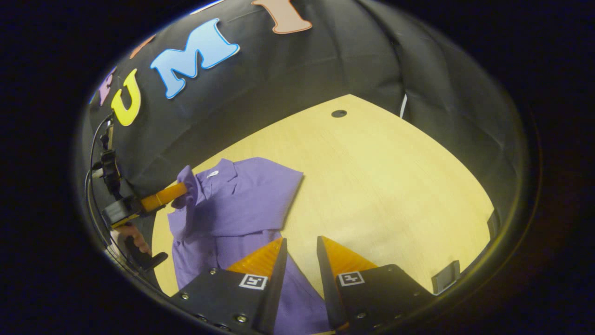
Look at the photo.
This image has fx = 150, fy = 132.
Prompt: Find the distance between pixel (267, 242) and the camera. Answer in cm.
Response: approx. 22.7 centimeters

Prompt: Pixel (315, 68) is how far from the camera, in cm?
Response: approx. 45.8 centimeters

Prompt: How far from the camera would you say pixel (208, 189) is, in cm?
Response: approx. 43.2 centimeters

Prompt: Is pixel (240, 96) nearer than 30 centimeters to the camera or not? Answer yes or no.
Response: no

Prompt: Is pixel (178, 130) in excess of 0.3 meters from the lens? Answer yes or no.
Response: yes

